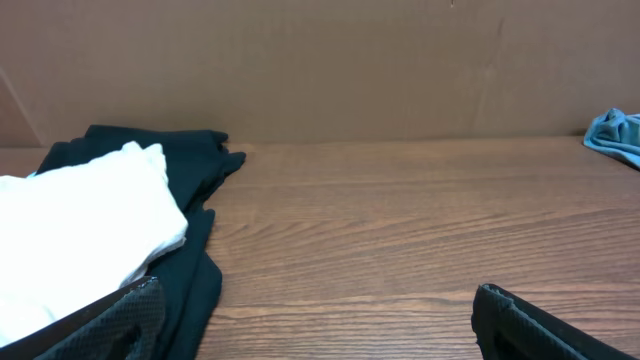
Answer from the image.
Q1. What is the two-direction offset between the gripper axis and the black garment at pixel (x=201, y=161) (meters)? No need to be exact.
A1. 0.18 meters to the left, 0.11 meters down

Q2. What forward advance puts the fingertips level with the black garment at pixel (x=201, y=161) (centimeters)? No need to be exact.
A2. roughly 37 centimeters

